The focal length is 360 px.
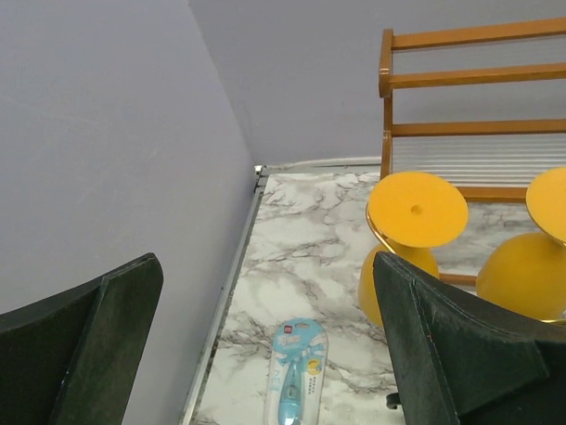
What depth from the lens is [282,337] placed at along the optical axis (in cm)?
53.7

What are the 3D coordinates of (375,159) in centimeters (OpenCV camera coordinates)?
(18.5, -10.7, 73.0)

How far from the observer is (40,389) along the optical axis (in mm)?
75

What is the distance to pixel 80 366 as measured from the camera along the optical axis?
8.9 cm

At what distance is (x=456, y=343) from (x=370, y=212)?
0.215m

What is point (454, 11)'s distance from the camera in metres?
0.509

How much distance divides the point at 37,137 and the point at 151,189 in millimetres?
161

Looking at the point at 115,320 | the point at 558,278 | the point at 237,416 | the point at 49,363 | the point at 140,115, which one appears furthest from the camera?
the point at 237,416

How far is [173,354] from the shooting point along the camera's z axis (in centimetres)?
50.8

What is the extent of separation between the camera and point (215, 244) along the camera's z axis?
633 mm

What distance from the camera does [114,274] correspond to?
0.371 feet

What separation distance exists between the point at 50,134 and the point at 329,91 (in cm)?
45.8

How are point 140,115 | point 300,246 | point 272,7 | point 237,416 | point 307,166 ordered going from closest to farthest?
point 140,115 < point 237,416 < point 272,7 < point 300,246 < point 307,166

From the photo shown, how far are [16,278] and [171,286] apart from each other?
222 mm

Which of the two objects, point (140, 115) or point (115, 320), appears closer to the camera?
point (115, 320)

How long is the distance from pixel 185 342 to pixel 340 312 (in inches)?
9.30

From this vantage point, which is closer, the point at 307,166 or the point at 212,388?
the point at 212,388

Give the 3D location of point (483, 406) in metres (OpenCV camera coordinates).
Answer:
(0.039, 0.038, 0.070)

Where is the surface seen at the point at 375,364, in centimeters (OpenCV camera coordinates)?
(12.4, 20.4, 48.6)

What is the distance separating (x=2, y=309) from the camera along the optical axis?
28.8cm

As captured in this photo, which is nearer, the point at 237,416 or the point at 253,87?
the point at 237,416

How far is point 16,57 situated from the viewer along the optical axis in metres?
0.301

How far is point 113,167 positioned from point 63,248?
0.106 meters
